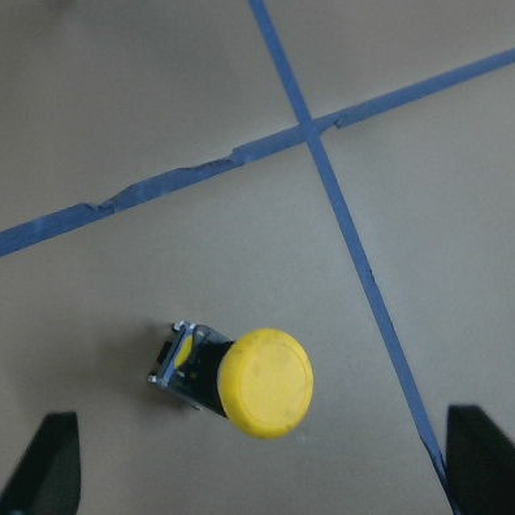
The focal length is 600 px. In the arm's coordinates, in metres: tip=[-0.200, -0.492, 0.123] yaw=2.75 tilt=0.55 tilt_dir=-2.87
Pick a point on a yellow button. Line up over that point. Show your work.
Yellow button: pixel (267, 380)
Spot straight below the gripper: (123, 389)
Error right in the picture: about 0.024 m
Error up in the picture: about 0.008 m
Picture right, in the arm's axes = (cos(yaw), sin(yaw)) = (cos(2.75), sin(2.75)) = (-0.924, 0.382)
Picture up, in the arm's axes = (-sin(yaw), cos(yaw)) = (-0.382, -0.924)
Move = error right * picture right + error up * picture up = 0.024 * (-0.924, 0.382) + 0.008 * (-0.382, -0.924) = (-0.025, 0.002) m
New position = tip + move = (-0.200, -0.492) + (-0.025, 0.002) = (-0.225, -0.490) m
Distance to move = sqrt((-0.025)^2 + 0.002^2) = 0.025 m
Lined up before the move (within 0.02 m)? 0.025 >= 0.02, so no
